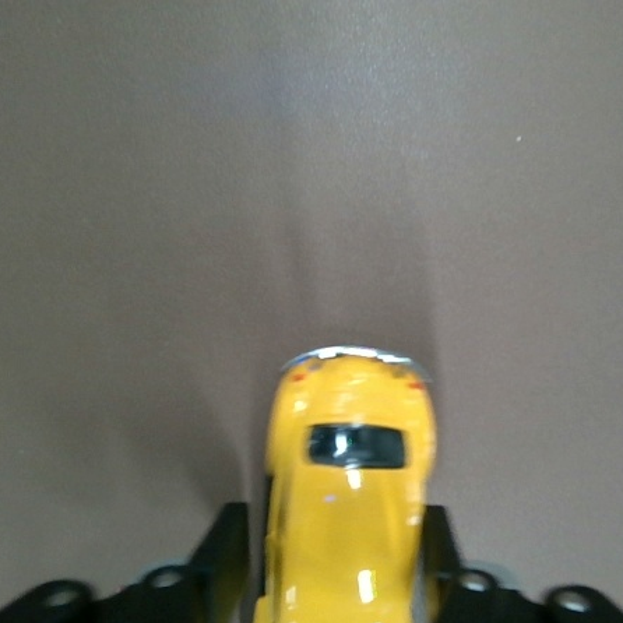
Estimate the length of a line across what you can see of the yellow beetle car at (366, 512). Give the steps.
Physical span ≈ 3.8 cm
Edges: (270, 505), (421, 517)
Apparent span = √((421 − 270)² + (517 − 505)²) = 151 px
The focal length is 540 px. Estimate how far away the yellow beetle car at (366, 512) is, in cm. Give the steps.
Depth = focal length × physical span ÷ apparent span = 540 × 3.8 ÷ 151 = 13.6 cm
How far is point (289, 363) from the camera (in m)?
0.16
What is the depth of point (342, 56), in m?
0.15
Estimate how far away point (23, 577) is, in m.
0.15
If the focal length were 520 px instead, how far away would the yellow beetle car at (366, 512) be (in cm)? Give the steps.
Depth = focal length × physical span ÷ apparent span = 520 × 3.8 ÷ 151 = 13.1 cm
